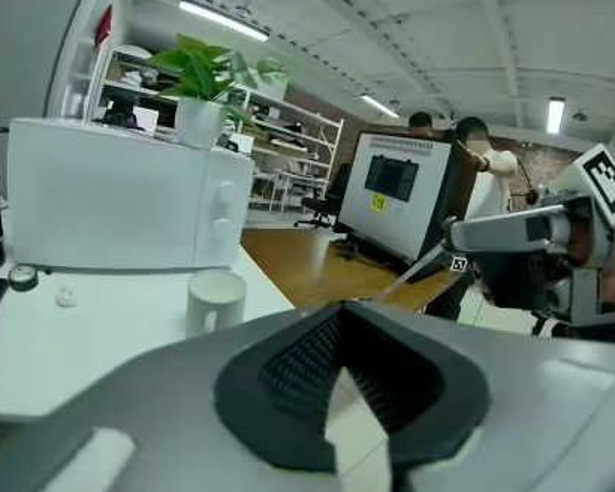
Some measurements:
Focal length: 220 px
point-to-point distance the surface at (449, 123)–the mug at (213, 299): 520 cm
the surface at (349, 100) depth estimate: 414 cm
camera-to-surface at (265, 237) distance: 81 cm
